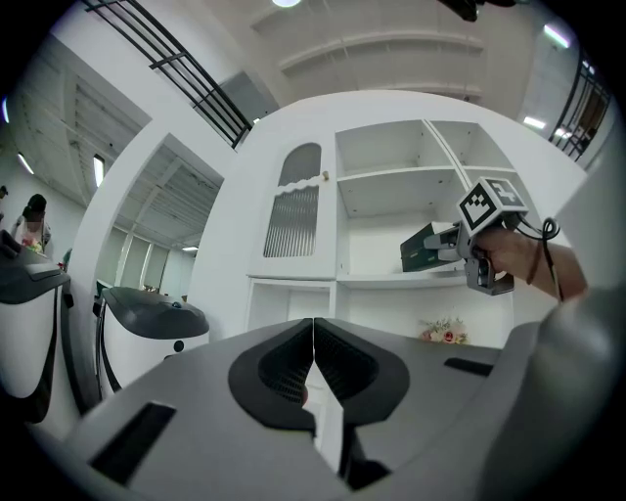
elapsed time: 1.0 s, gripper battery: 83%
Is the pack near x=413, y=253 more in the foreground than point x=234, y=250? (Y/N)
Y
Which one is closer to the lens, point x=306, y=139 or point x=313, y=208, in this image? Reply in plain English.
Comparing how far point x=306, y=139 and point x=313, y=208 are from the camera, the nearer is point x=313, y=208.
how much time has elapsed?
1.0 s have elapsed.
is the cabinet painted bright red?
no, the cabinet is white.
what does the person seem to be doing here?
placing or taking a dark green box on a shelf
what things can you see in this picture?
there's a white cabinet with shelves and a ribbed glass door, a dark green box, a handheld gripper with a black and white marker, a hand, some flowers, black railings and ceiling lights.
